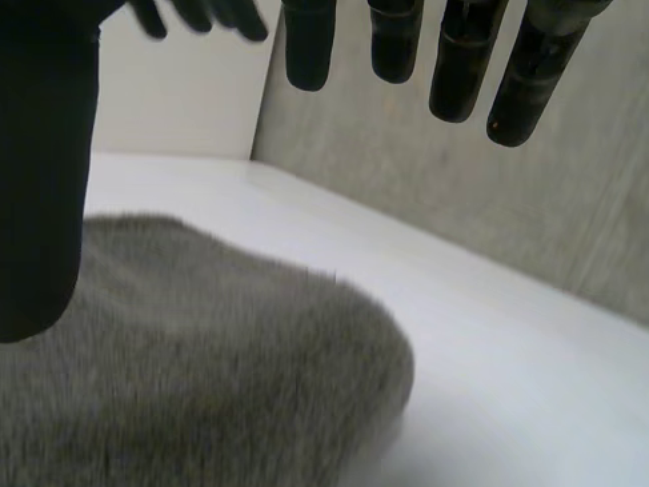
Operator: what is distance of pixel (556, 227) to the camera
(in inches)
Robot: 24.4 inches or so.
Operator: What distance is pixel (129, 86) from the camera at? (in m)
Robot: That's 0.721 metres.
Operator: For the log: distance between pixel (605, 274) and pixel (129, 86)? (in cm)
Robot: I get 64.4 centimetres.
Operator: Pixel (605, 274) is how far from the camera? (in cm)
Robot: Looks like 59.0 centimetres.
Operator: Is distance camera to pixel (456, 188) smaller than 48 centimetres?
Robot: no
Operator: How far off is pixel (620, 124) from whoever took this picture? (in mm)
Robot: 574 millimetres from the camera.
